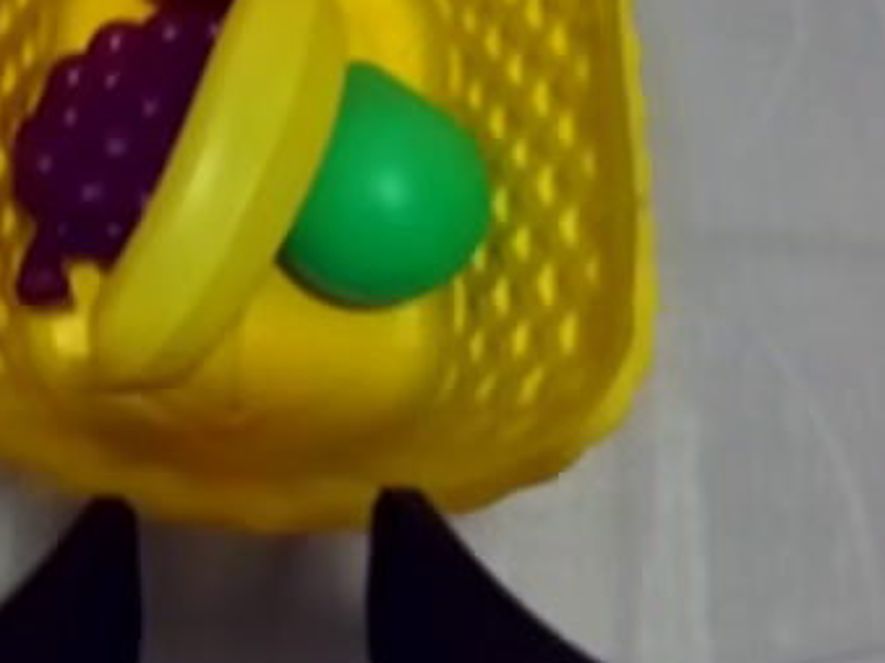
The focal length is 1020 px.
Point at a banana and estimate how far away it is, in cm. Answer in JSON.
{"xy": [220, 157], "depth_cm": 25.4}
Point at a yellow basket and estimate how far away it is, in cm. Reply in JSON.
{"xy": [580, 118], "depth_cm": 27.3}
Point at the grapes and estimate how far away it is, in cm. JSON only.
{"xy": [87, 131], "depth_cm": 27.6}
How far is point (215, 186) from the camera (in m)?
0.253
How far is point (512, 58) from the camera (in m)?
0.307
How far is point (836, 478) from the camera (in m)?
0.348
